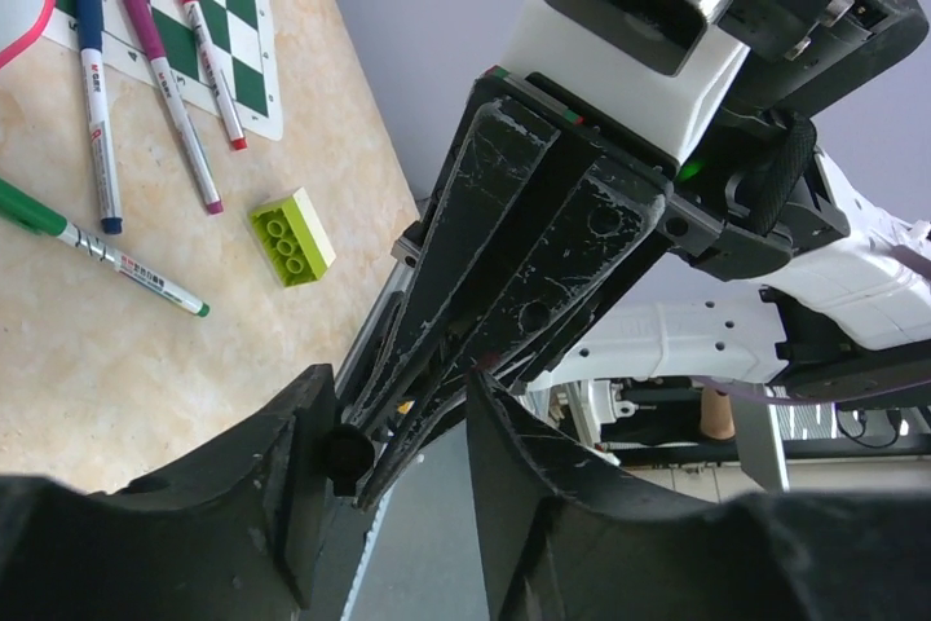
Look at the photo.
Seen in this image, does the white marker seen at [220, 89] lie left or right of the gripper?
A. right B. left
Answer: B
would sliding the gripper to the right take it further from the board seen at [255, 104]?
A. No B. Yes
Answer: B
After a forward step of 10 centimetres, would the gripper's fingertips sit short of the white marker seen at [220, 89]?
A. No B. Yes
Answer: B
